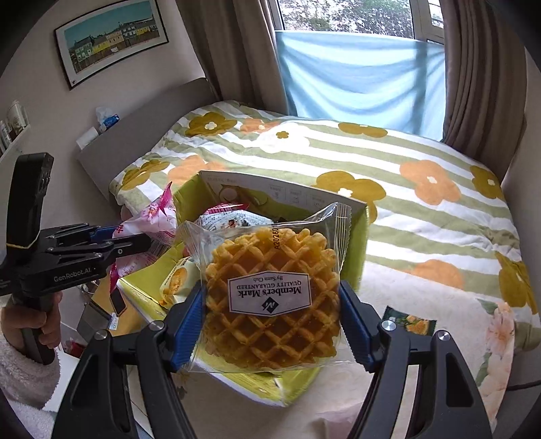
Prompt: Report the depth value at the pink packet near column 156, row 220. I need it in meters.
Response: Roughly 0.182m.

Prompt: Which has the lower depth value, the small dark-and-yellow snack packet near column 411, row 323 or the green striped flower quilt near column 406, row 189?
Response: Pretty sure it's the small dark-and-yellow snack packet.

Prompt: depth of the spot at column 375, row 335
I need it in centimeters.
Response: Close to 6.8cm.

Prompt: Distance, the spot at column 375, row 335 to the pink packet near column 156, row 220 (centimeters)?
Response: About 19.8cm, straight-line.

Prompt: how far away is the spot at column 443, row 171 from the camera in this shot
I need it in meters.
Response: About 0.643m.

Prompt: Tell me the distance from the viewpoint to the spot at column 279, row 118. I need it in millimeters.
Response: Close to 1208mm.

